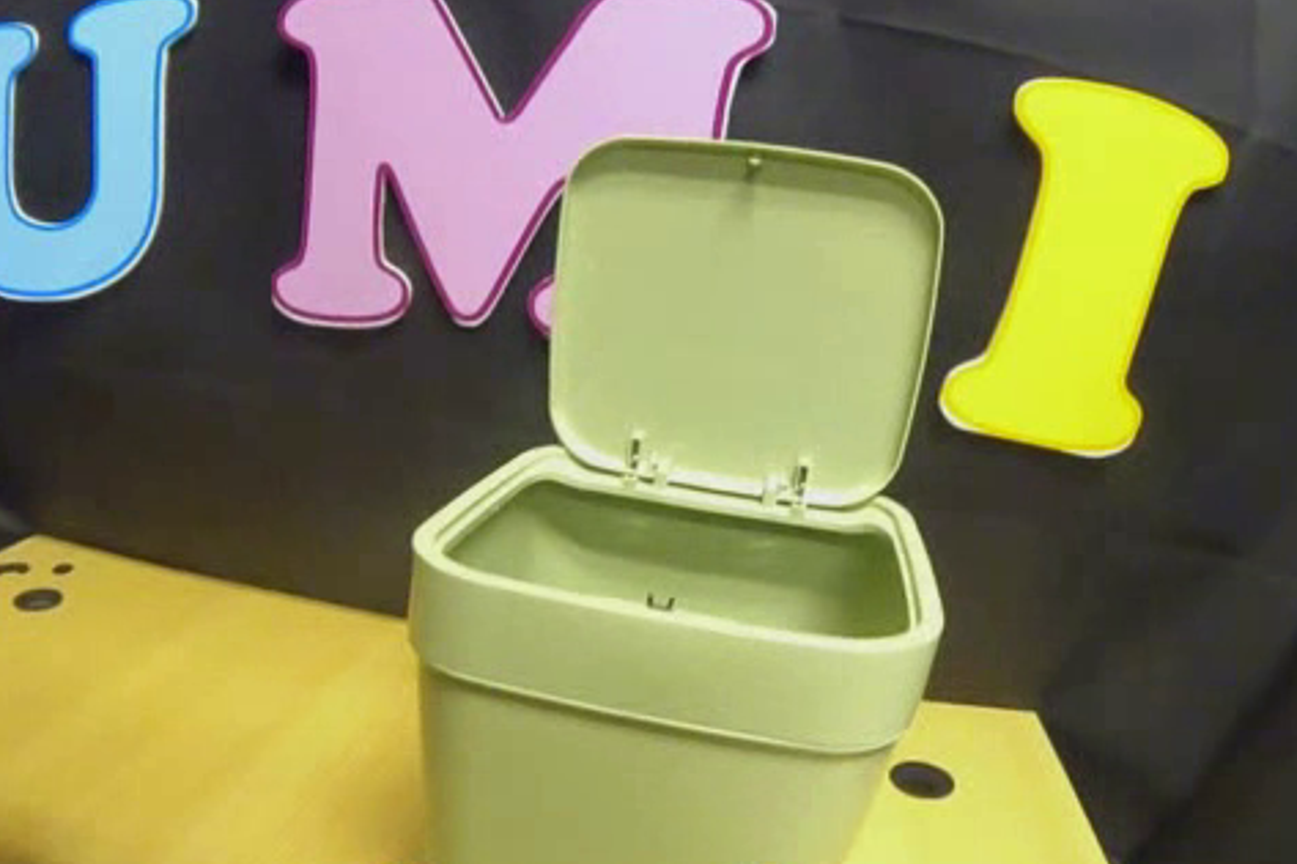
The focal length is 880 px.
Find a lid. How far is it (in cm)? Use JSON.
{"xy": [744, 250], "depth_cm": 40.9}
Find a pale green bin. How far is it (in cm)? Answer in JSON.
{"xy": [670, 580], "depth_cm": 49.5}
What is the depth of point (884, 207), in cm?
37.8
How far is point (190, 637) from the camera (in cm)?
73.0
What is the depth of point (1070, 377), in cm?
54.1
